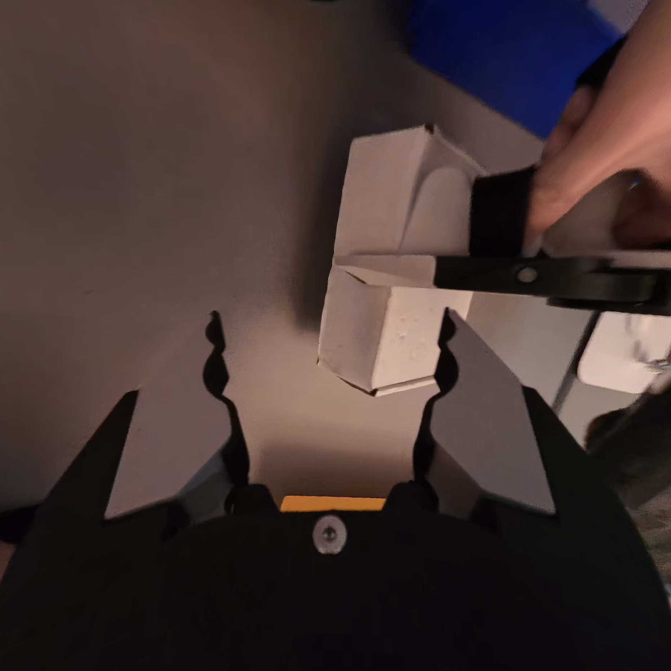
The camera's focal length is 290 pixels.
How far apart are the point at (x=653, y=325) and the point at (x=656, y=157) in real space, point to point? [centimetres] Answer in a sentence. The direct distance between the point at (x=653, y=325) and the point at (x=656, y=157) works out to 40.8 centimetres.
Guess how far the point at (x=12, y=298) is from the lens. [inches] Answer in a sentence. Seen from the camera, the point at (x=12, y=298) lies at a depth of 7.2 inches.
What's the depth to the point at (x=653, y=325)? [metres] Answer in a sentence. The distance between the lens and the point at (x=653, y=325) is 0.382 metres.
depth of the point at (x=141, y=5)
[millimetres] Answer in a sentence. The depth of the point at (x=141, y=5) is 165 millimetres.
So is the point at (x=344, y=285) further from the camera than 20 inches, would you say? nope
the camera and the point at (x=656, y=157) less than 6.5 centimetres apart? nope
